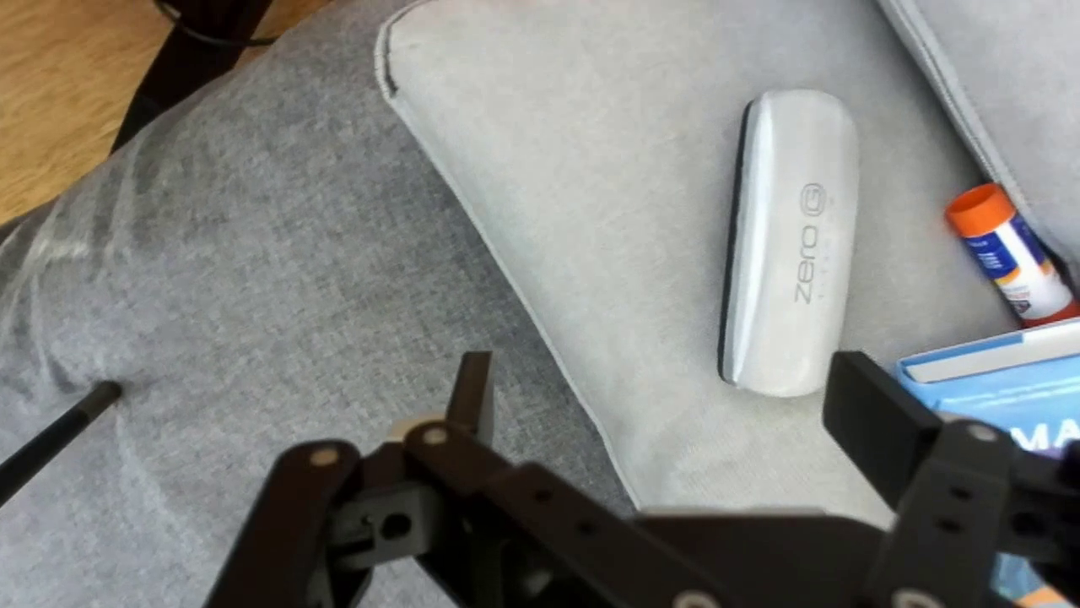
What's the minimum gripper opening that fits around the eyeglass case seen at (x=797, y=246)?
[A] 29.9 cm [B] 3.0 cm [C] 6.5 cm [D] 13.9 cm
C
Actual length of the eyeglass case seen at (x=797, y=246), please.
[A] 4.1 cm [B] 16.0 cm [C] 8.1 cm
B
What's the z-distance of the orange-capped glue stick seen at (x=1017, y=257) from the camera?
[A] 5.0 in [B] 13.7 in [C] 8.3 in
B
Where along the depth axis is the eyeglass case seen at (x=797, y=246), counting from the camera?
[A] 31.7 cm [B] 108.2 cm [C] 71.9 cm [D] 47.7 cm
A
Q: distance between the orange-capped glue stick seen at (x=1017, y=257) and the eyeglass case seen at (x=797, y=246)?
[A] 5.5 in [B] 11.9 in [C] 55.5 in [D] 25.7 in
A
